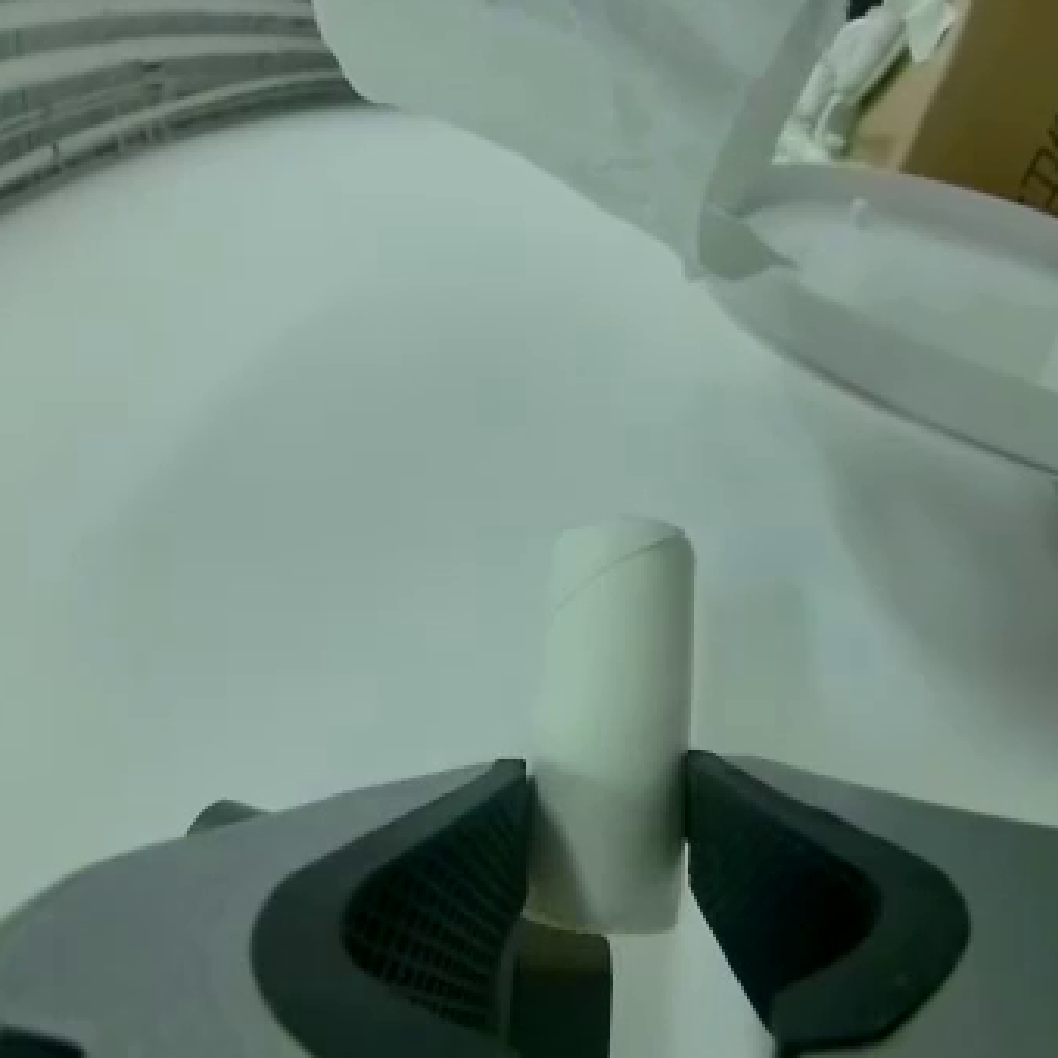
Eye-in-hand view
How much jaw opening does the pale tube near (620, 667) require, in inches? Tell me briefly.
Width-wise, the pale tube near (620, 667) comes in at 1.6 in.

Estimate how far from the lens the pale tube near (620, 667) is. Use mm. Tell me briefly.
The camera sees the pale tube near (620, 667) at a depth of 115 mm.

